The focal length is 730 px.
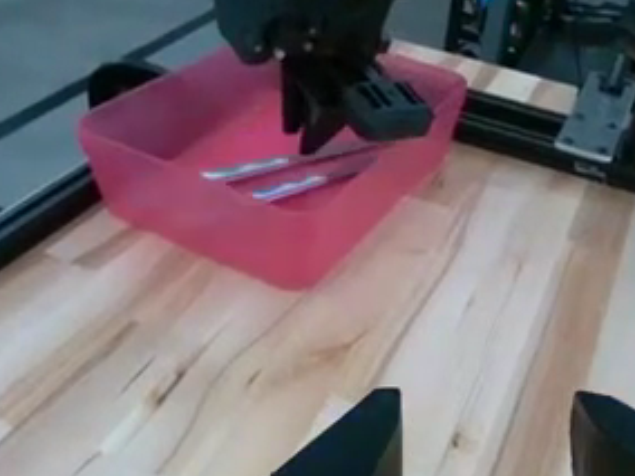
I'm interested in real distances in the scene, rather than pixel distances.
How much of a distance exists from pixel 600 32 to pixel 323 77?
265.2cm

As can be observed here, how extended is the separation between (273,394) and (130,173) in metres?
0.178

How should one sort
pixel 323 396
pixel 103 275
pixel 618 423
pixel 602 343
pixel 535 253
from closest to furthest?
pixel 618 423, pixel 323 396, pixel 602 343, pixel 103 275, pixel 535 253

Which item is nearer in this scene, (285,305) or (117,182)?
(285,305)

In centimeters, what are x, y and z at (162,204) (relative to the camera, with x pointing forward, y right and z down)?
(48.7, -9.7, -2.1)

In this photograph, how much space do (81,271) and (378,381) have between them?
0.667 ft

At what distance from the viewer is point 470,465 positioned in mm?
362

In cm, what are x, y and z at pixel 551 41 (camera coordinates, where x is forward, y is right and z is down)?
(274.4, 90.0, -75.6)

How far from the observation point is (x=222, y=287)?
18.61 inches

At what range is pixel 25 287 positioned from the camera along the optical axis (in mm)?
466

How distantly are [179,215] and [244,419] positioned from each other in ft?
0.505

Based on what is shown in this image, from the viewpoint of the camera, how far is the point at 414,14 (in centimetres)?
306.5

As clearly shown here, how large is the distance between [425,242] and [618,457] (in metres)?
0.444

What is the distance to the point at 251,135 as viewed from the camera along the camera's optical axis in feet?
2.057

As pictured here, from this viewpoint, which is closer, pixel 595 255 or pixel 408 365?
pixel 408 365

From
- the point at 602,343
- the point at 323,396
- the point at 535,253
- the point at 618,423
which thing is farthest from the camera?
the point at 535,253

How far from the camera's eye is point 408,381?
41.1cm

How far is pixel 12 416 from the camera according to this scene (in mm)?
384

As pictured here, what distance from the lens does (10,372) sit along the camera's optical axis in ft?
1.343

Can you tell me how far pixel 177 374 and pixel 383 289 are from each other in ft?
0.470

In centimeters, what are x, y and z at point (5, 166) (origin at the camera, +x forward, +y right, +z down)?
(207.9, -81.8, -18.5)

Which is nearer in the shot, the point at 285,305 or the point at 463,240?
the point at 285,305

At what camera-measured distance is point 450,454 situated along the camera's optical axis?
1.206 feet
